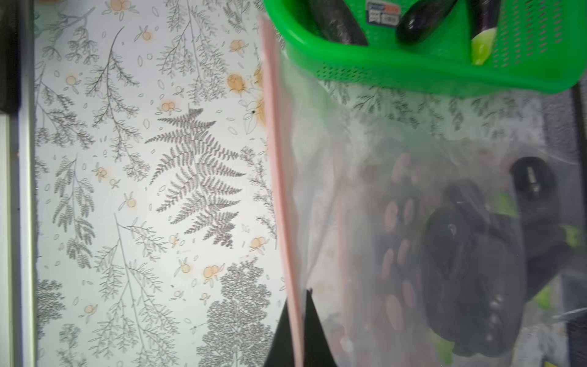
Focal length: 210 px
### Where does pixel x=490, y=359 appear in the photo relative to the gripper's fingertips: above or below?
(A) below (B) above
A

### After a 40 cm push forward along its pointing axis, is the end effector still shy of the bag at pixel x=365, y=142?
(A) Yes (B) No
B

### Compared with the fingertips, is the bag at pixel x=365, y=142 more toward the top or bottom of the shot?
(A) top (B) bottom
A

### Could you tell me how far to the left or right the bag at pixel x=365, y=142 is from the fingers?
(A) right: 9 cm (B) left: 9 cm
A

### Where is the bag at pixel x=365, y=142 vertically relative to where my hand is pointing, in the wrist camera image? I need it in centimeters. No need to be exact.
up: 1 cm

